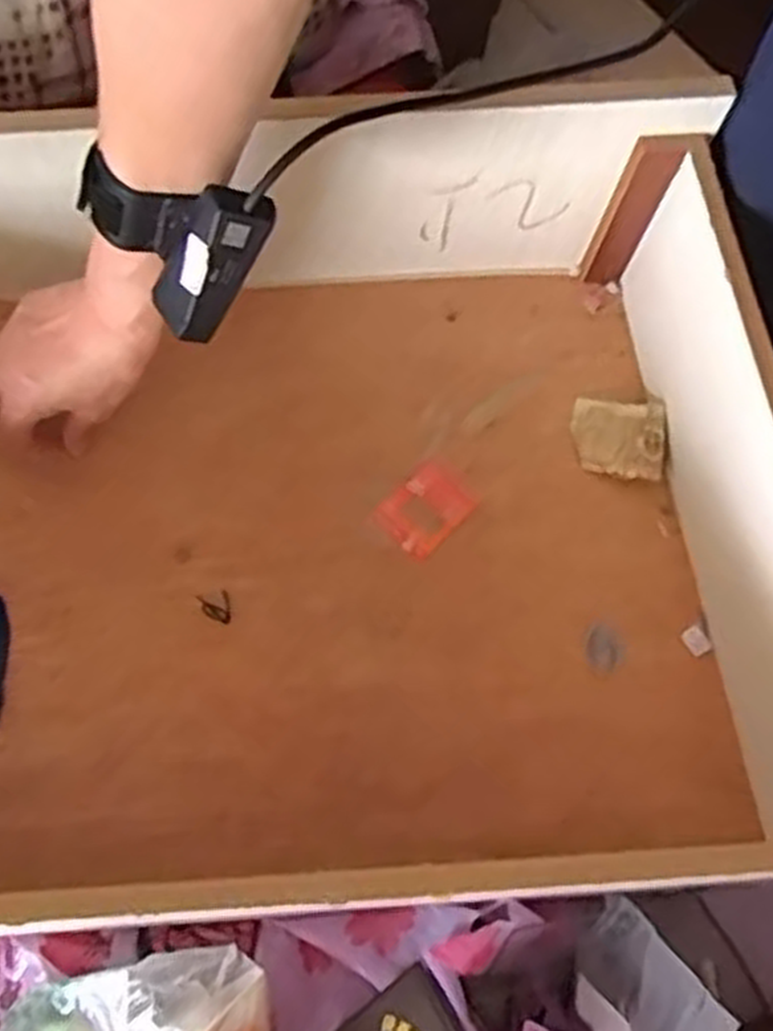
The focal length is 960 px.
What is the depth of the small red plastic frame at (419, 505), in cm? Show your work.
Endpoints: (393, 540), (458, 480)
Physical size ≈ 5.4 cm
Apparent size = √((458 − 393)² + (540 − 480)²) = 88 px
Depth = focal length × physical size / apparent size = 960 × 5.4 / 88 = 58.9 cm
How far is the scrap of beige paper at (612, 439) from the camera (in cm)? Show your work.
Endpoints: (571, 439), (667, 439)
Physical size ≈ 6.0 cm
Apparent size = 667 − 571 = 96 px
Depth = focal length × physical size / apparent size = 960 × 6.0 / 96 = 60.0 cm
